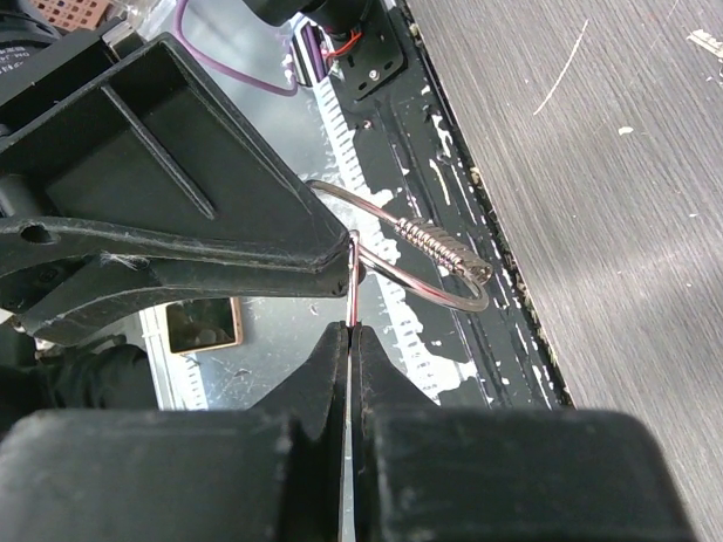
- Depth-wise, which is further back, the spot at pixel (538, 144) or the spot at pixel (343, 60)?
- The spot at pixel (343, 60).
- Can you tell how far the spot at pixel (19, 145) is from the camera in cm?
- 11.9 centimeters.
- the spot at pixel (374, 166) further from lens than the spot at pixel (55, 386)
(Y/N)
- N.
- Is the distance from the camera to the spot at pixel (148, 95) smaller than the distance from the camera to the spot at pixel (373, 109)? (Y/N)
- Y.
